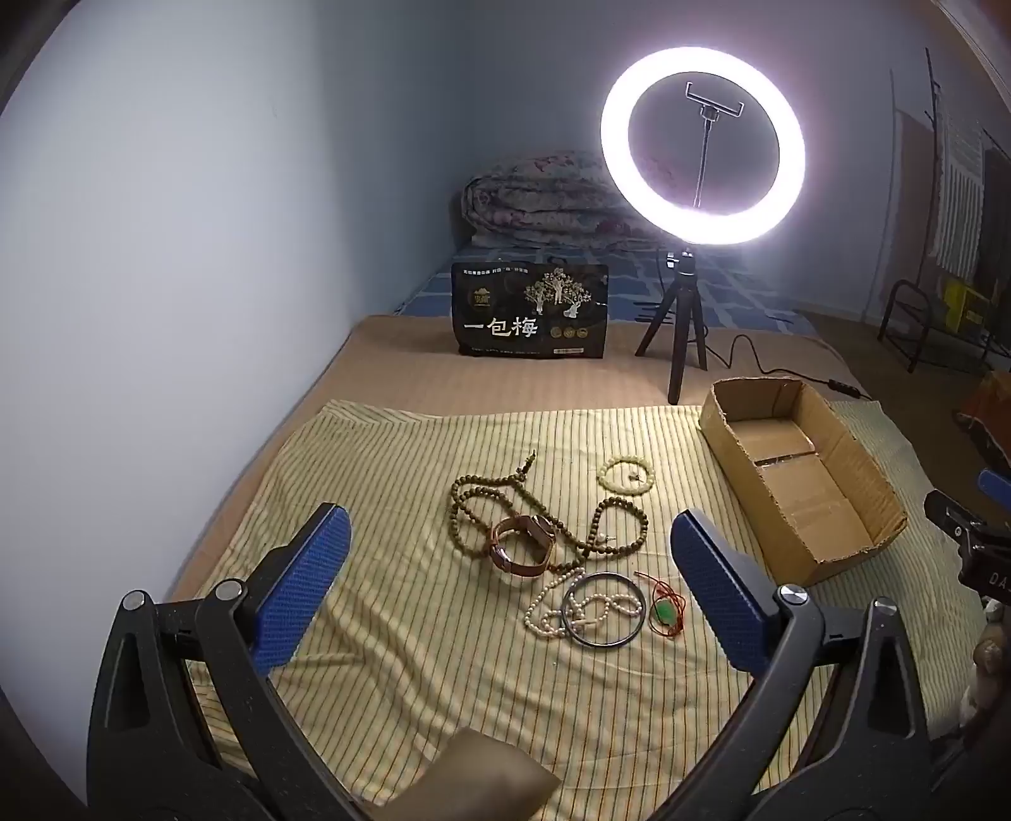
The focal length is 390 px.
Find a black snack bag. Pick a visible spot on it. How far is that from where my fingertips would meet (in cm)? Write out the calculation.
Where the fingertips would meet: pixel (505, 500), depth: about 13.1 cm
Black snack bag: pixel (528, 310), depth: about 56.8 cm
Forward = object depth - fingertip depth = 56.8 - 13.1 = 43.7 cm
Right of the fingertips: about 3.3 cm
Down from the fingertips: about -16.6 cm
Total distance = sqrt(forward^2 + right^2 + down^2) = sqrt(43.7^2 + 3.3^2 + (-16.6)^2) = 46.9 cm
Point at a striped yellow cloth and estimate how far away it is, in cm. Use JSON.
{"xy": [390, 479], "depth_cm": 40.1}
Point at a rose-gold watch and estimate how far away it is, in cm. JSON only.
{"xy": [525, 545], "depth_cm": 33.5}
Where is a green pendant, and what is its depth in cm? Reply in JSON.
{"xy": [665, 611], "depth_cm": 26.7}
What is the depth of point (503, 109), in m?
1.190
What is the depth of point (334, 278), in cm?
60.6
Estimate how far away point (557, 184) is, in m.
1.062
